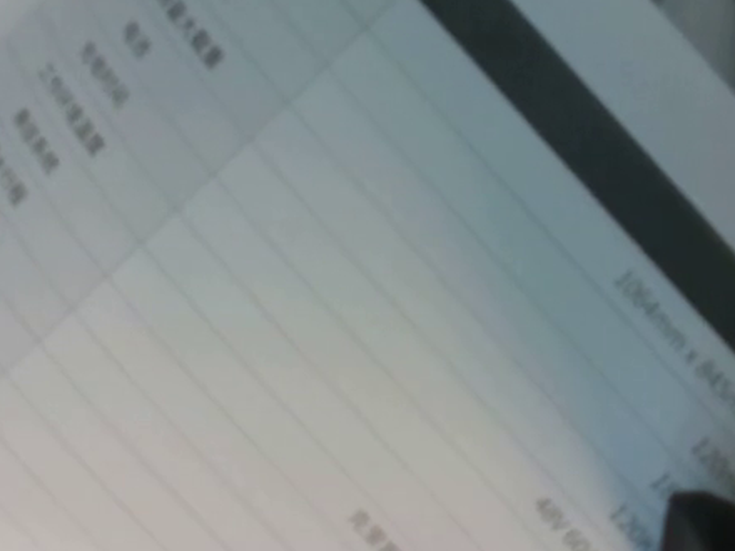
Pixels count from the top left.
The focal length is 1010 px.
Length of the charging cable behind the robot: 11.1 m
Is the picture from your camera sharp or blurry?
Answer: The picture is blurry, so much of the text is hard to read.
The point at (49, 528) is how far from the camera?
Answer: approx. 13.4 cm
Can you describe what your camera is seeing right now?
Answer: I see a close-up of a printed sheet with a table on it, tilted diagonally across the view. Thin lines separate the rows, with a greyer column of labels at the upper left and values towards the right. A thick dark band runs across the upper right, and a small dark object pokes in at the lower right corner.
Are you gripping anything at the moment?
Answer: I can't see anything being gripped in this view.
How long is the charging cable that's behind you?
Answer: The charging cable is 11.1 m long.
